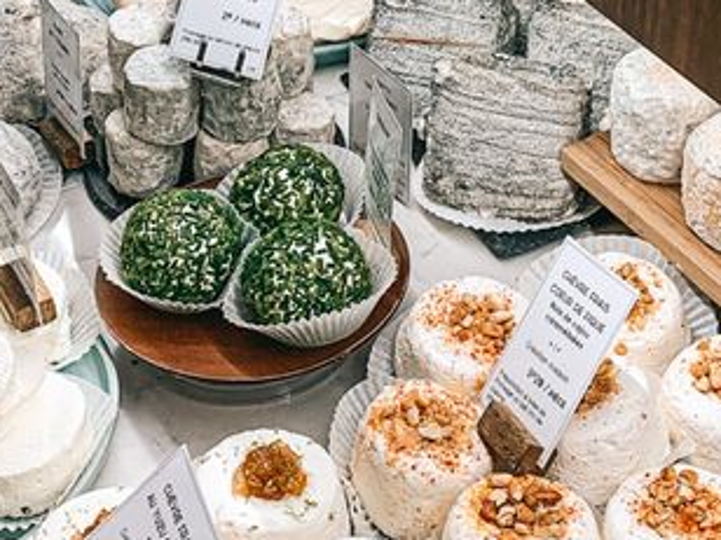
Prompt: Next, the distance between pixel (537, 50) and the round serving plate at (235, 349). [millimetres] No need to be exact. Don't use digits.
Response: Two hundred twenty millimetres

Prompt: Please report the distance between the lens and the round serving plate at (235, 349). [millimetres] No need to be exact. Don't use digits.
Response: One thousand thirty-six millimetres

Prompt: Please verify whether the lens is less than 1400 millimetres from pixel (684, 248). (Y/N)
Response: Y

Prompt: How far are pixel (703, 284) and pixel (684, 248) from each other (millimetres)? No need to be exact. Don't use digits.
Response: Twenty-one millimetres

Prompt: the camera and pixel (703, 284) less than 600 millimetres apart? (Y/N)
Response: N

